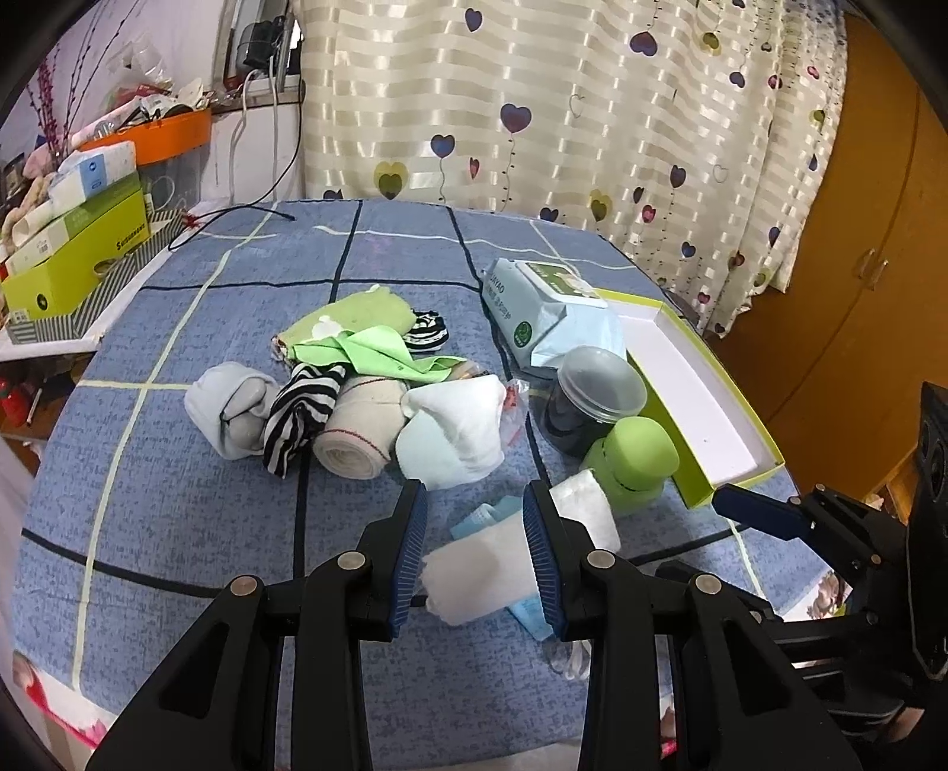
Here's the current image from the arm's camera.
<question>Suppose the green-rimmed white box at (718, 435) moved straight down the image without any sideways drift. Would it end up in the right half of the frame?</question>
<answer>yes</answer>
<question>Pulling the green-rimmed white box at (718, 435) to centre it in the picture: is the trailing edge its left or right side?</question>
<answer>right</answer>
